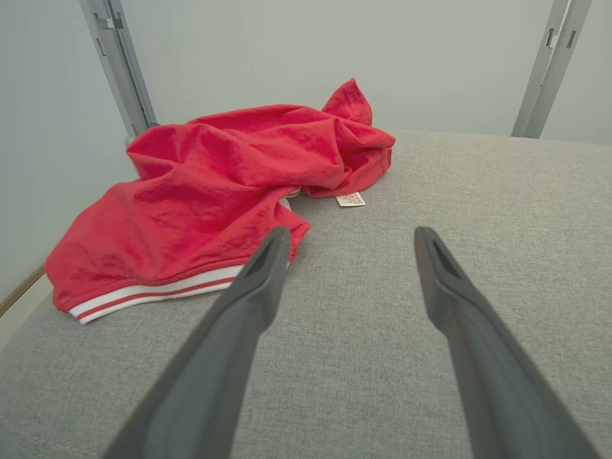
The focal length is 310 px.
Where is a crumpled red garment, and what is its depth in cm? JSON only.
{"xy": [208, 197], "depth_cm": 23.7}
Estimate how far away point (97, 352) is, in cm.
20.6
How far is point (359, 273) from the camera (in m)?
0.25
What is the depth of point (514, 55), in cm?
68.6
